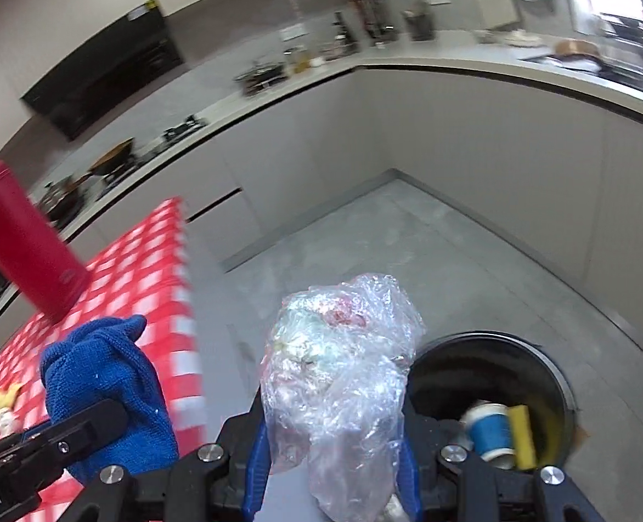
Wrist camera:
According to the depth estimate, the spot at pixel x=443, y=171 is 5 feet from the camera.
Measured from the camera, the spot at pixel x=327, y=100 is 5 feet away.
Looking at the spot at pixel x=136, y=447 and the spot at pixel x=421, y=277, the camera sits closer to the spot at pixel x=136, y=447.
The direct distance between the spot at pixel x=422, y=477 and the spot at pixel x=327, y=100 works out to 6 feet.
